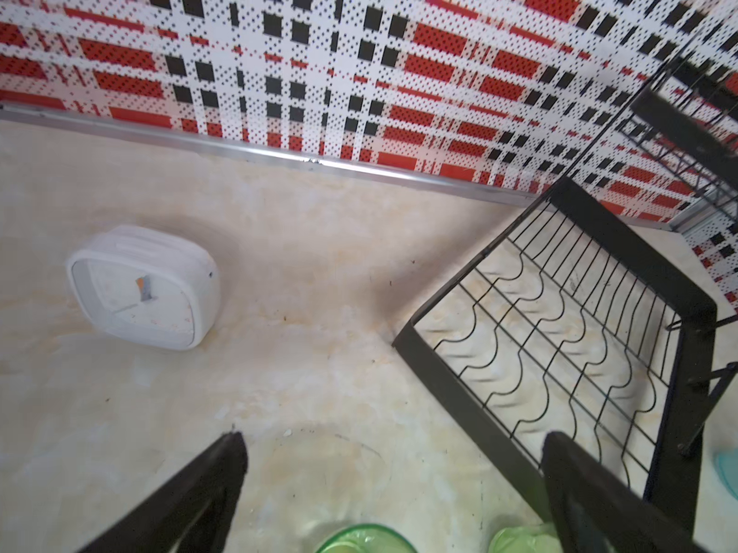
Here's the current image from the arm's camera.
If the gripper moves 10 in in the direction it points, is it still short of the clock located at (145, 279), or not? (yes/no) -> no
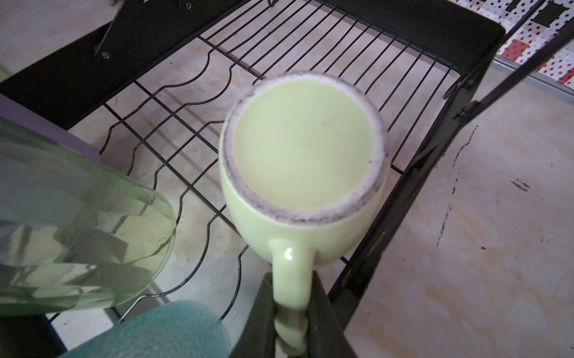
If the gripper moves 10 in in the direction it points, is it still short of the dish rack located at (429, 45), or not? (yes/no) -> no
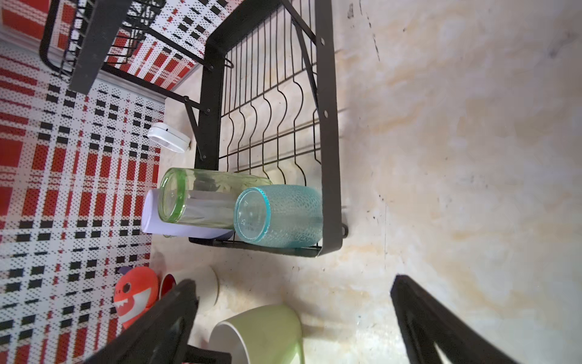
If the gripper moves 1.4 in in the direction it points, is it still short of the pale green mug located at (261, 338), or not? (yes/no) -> yes
